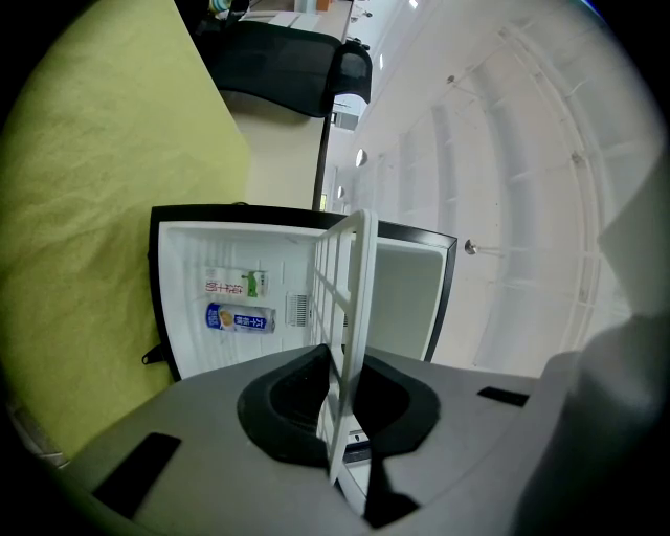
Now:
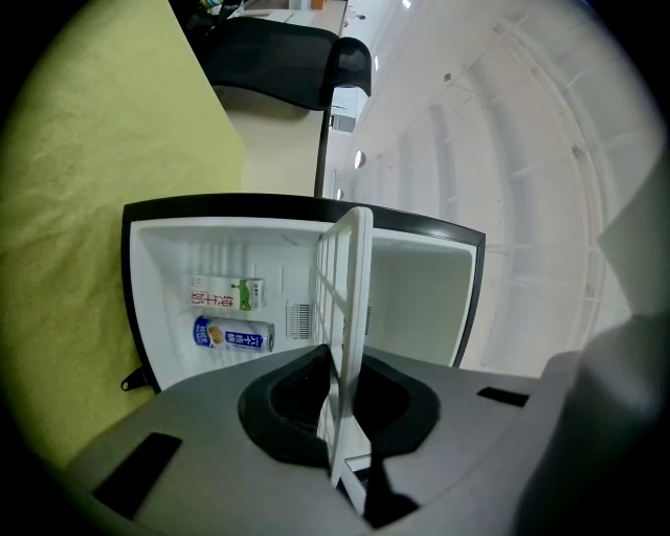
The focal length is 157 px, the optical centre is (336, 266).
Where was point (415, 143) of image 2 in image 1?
[416, 144]
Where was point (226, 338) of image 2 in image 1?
[235, 321]
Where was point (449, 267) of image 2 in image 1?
[421, 267]
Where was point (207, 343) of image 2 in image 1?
[218, 326]
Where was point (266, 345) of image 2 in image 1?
[269, 327]
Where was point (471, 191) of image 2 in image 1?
[470, 193]
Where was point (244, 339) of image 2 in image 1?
[250, 321]
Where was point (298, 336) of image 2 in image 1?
[296, 323]
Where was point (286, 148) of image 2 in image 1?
[288, 152]
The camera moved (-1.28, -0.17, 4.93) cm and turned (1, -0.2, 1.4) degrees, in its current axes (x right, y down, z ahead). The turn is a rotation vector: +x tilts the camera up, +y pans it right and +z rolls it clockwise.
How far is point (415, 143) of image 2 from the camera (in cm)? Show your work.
Match in image 1: (416, 144)
Lens distortion: too large to triangulate
Estimated depth ≈ 250.4 cm
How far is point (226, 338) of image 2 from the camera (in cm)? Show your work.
Match in image 1: (235, 321)
Lens distortion: too large to triangulate
Estimated depth ≈ 20.4 cm
